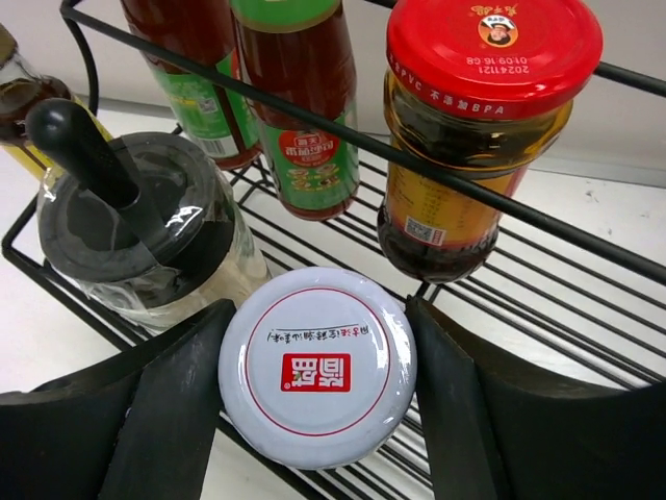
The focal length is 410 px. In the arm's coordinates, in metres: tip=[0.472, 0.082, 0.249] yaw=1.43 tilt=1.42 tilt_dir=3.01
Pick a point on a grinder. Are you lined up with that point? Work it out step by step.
Grinder: pixel (125, 224)
Where the gripper would land, going straight down: (320, 306)
Gap right in the picture ≈ -0.061 m
Gap up in the picture ≈ 0.017 m
Picture right, in the arm's axes = (cos(yaw), sin(yaw)) = (cos(1.43), sin(1.43)) = (0.140, 0.990)
Picture up, in the arm's axes = (-sin(yaw), cos(yaw)) = (-0.990, 0.140)
Move = gap right × picture right + gap up × picture up = -0.061 × (0.140, 0.990) + 0.017 × (-0.990, 0.140) = (-0.025, -0.058) m
Goal = tip + move = (0.472, 0.082) + (-0.025, -0.058) = (0.447, 0.024) m
Length of the move = √((-0.025)² + (-0.058)²) = 0.063 m
Lined up (within 0.02 m)? 0.063 ≥ 0.02, so no
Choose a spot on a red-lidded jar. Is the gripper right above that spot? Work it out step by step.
Red-lidded jar: pixel (478, 125)
Where the gripper would land, going straight down: (320, 306)
Gap right in the picture ≈ 0.054 m
Gap up in the picture ≈ 0.039 m
Picture right, in the arm's axes = (cos(yaw), sin(yaw)) = (cos(1.43), sin(1.43)) = (0.140, 0.990)
Picture up, in the arm's axes = (-sin(yaw), cos(yaw)) = (-0.990, 0.140)
Move = gap right × picture right + gap up × picture up = 0.054 × (0.140, 0.990) + 0.039 × (-0.990, 0.140) = (-0.031, 0.059) m
Goal = tip + move = (0.472, 0.082) + (-0.031, 0.059) = (0.441, 0.141) m
Length of the move = √((-0.031)² + 0.059²) = 0.067 m
Lined up (within 0.02 m)? 0.067 ≥ 0.02, so no
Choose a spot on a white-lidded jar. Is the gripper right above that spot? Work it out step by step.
White-lidded jar: pixel (317, 365)
Where the gripper would land, going straight down: (320, 306)
Gap right in the picture ≈ 0.002 m
Gap up in the picture ≈ -0.026 m
Picture right, in the arm's axes = (cos(yaw), sin(yaw)) = (cos(1.43), sin(1.43)) = (0.140, 0.990)
Picture up, in the arm's axes = (-sin(yaw), cos(yaw)) = (-0.990, 0.140)
Move = gap right × picture right + gap up × picture up = 0.002 × (0.140, 0.990) + (-0.026) × (-0.990, 0.140) = (0.026, -0.002) m
Goal = tip + move = (0.472, 0.082) + (0.026, -0.002) = (0.498, 0.080) m
Length of the move = √(0.026² + (-0.002)²) = 0.026 m
Lined up (within 0.02 m)? 0.026 ≥ 0.02, so no
